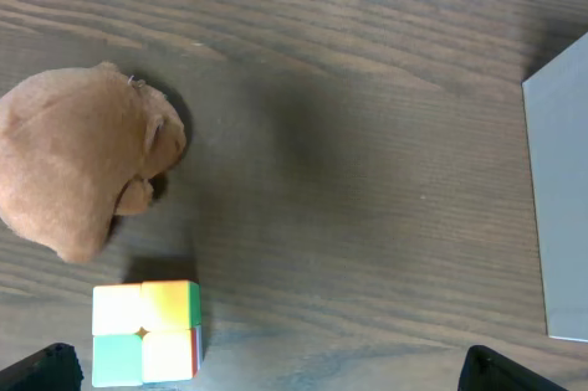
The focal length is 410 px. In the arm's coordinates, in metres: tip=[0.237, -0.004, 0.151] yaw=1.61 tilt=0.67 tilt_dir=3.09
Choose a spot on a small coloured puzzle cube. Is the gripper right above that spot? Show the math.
Small coloured puzzle cube: at (146, 314)
Spot straight below the gripper: (244, 332)
Error right in the picture ≈ -0.051 m
Error up in the picture ≈ 0.011 m
Picture right, in the arm's axes = (cos(yaw), sin(yaw)) = (cos(1.61), sin(1.61)) = (-0.039, 0.999)
Picture up, in the arm's axes = (-sin(yaw), cos(yaw)) = (-0.999, -0.039)
Move = error right * picture right + error up * picture up = -0.051 * (-0.039, 0.999) + 0.011 * (-0.999, -0.039) = (-0.009, -0.051) m
New position = tip + move = (0.237, -0.004) + (-0.009, -0.051) = (0.228, -0.055) m
Length of the move = sqrt((-0.009)^2 + (-0.051)^2) = 0.052 m
Lined up (within 0.02 m)? 0.052 >= 0.02, so no
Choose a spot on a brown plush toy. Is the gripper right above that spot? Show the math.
Brown plush toy: at (66, 148)
Spot straight below the gripper: (244, 332)
Error right in the picture ≈ -0.086 m
Error up in the picture ≈ 0.085 m
Picture right, in the arm's axes = (cos(yaw), sin(yaw)) = (cos(1.61), sin(1.61)) = (-0.039, 0.999)
Picture up, in the arm's axes = (-sin(yaw), cos(yaw)) = (-0.999, -0.039)
Move = error right * picture right + error up * picture up = -0.086 * (-0.039, 0.999) + 0.085 * (-0.999, -0.039) = (-0.082, -0.089) m
New position = tip + move = (0.237, -0.004) + (-0.082, -0.089) = (0.155, -0.093) m
Length of the move = sqrt((-0.082)^2 + (-0.089)^2) = 0.121 m
Lined up (within 0.02 m)? 0.121 >= 0.02, so no
